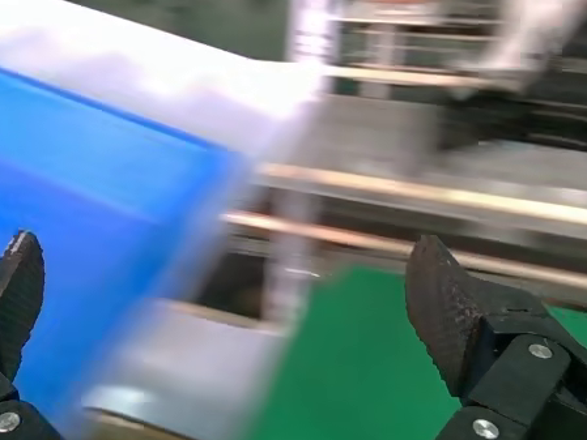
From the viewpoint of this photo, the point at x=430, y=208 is 1.079m away.
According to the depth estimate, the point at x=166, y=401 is 0.715m from the camera.
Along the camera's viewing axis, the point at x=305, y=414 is 0.624m out.
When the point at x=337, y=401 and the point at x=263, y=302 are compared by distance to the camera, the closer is the point at x=337, y=401.
